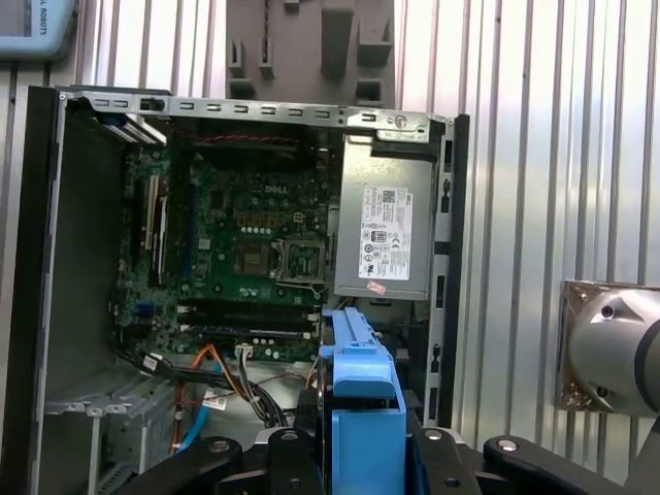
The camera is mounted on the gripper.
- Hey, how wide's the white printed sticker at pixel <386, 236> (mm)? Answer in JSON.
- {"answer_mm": 42}
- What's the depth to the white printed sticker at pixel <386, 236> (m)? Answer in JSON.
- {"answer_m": 0.345}
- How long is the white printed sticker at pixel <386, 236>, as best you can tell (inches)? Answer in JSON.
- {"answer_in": 3.0}
